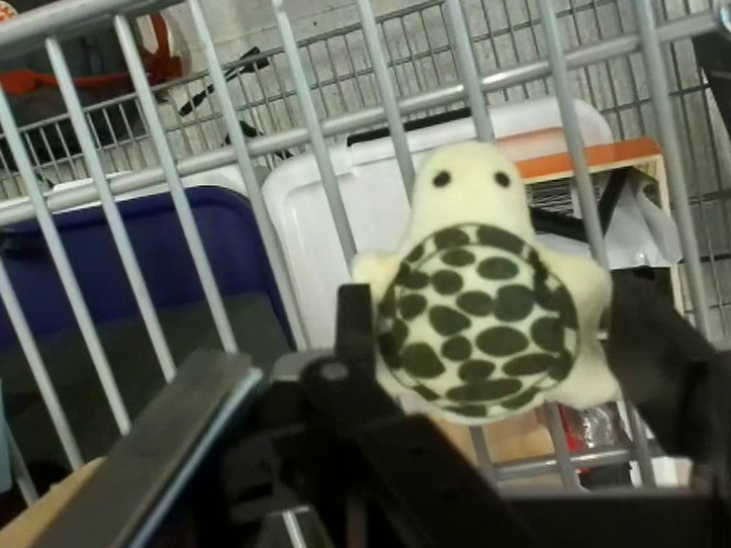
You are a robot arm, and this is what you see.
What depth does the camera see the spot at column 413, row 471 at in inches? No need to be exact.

4 in or so.

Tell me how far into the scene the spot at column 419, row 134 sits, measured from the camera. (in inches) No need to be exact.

23 in from the camera.

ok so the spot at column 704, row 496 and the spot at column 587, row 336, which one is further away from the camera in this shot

The farther one is the spot at column 587, row 336.

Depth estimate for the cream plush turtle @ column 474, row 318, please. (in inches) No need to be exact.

That's 6 in.

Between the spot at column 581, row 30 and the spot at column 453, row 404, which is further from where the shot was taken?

I'd go with the spot at column 581, row 30.

